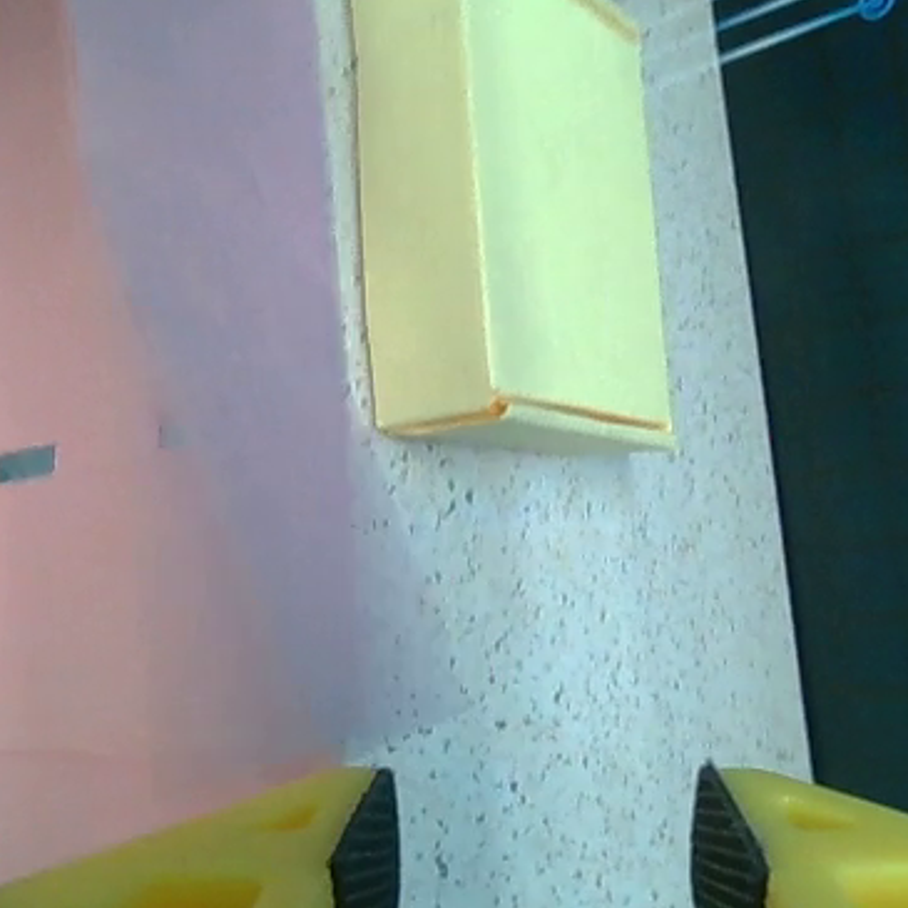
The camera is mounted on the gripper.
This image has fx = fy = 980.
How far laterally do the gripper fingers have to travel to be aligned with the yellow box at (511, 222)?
Left: 0.9 centimetres
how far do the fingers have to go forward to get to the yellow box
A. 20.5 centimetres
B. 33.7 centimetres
A
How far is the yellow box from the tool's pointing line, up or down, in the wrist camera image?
Up: 1.0 centimetres
